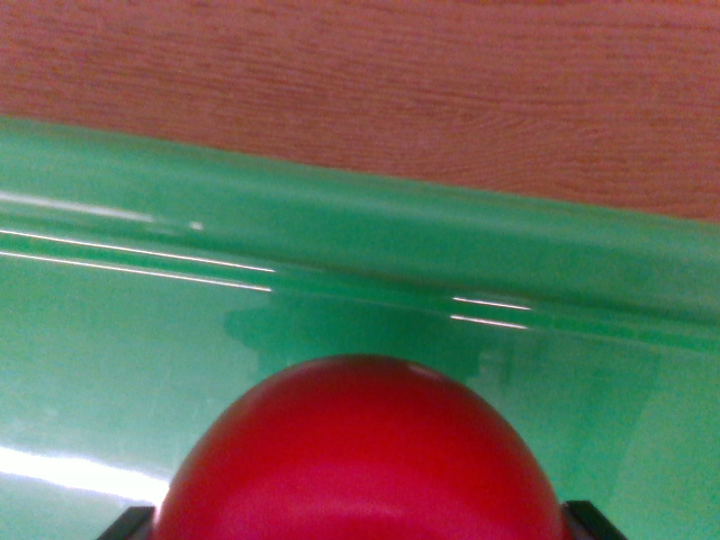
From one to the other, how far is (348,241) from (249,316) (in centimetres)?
13.3

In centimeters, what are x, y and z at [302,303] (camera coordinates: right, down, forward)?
(-2.0, 0.8, 21.8)

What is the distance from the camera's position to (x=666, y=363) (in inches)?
8.67

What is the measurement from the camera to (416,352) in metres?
0.220

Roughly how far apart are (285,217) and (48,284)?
0.155 meters

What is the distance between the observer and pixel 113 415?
0.730 ft

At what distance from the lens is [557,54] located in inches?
8.31

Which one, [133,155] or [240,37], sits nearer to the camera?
[133,155]

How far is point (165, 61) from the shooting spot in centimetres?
21.3

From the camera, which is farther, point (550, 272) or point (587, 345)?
point (587, 345)

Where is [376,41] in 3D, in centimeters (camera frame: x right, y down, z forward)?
(0.3, -7.3, 21.1)

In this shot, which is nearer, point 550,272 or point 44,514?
point 550,272

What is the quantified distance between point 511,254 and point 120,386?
0.547 feet

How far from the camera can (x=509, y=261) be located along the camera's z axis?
92mm

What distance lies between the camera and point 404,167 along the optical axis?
0.708ft

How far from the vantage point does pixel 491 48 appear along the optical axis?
211 millimetres

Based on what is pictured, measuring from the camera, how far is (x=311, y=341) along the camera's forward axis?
0.720ft

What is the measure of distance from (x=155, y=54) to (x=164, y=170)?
140 millimetres

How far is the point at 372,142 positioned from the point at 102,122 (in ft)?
0.276

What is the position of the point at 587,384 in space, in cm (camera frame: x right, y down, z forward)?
(7.1, 3.4, 22.1)

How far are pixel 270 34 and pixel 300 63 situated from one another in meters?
0.013
